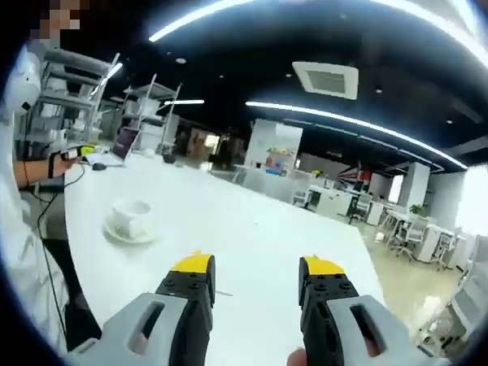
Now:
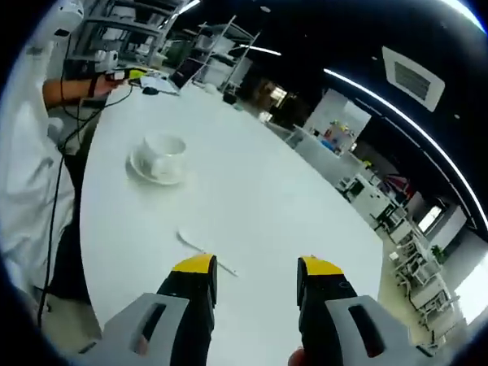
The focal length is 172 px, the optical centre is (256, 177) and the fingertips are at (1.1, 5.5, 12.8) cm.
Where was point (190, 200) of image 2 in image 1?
[170, 250]
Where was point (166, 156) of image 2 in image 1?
[138, 217]
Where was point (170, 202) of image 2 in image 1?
[152, 256]
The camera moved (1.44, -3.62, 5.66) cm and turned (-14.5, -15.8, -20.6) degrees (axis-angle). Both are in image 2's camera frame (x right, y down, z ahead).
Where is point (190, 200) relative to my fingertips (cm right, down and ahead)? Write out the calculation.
Same point in image 1: (170, 250)
Lens distortion: too large to triangulate
Depth ~ 34.6 cm
Right of the camera ~ -14.0 cm
Down from the camera ~ 5.0 cm
Offset = (right, down, depth) - fingertips = (-14.0, 5.0, 34.6) - (1.1, 5.5, 12.8) = (-15.1, -0.5, 21.8) cm
Between the fingers? no
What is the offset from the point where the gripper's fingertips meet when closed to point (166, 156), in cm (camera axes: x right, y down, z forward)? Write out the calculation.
Same point in image 1: (138, 217)
Lens distortion: too large to triangulate
Depth ~ 29.7 cm
Right of the camera ~ -17.3 cm
Down from the camera ~ -3.9 cm
Offset = (right, down, depth) - fingertips = (-17.3, -3.9, 29.7) - (1.1, 5.5, 12.8) = (-18.4, -9.4, 16.9) cm
Between the fingers? no
